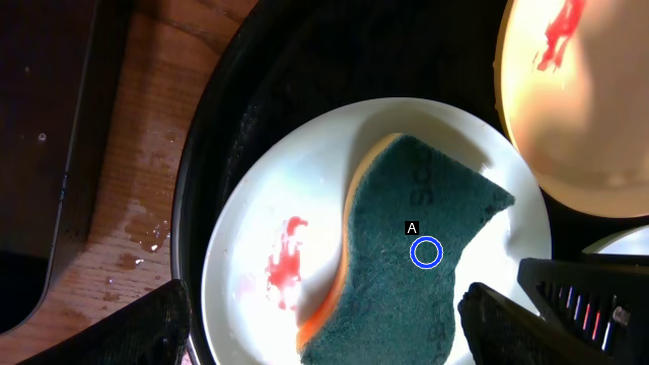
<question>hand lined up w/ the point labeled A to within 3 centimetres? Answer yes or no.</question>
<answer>no</answer>
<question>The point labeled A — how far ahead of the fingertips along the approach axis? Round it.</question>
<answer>5 centimetres</answer>
